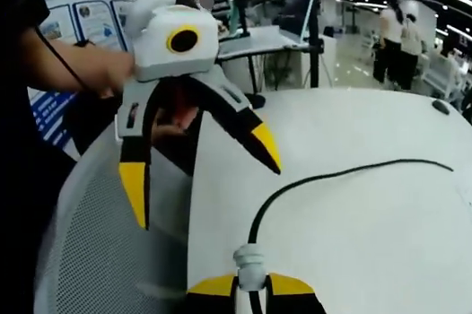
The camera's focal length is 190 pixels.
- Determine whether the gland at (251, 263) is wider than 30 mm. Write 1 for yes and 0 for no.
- 0
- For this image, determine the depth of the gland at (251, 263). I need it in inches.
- 5 in
